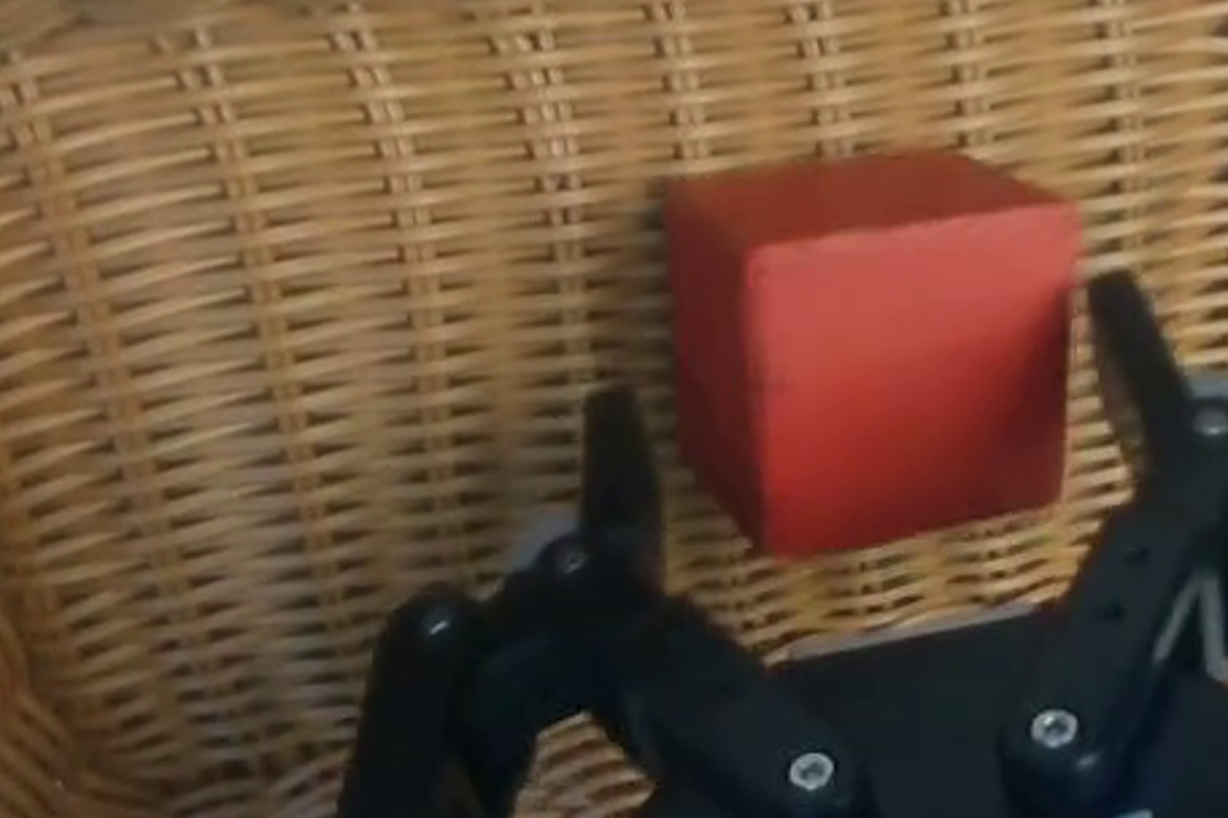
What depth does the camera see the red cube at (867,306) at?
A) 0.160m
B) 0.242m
B
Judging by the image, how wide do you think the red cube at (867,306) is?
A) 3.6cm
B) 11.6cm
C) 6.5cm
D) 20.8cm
C
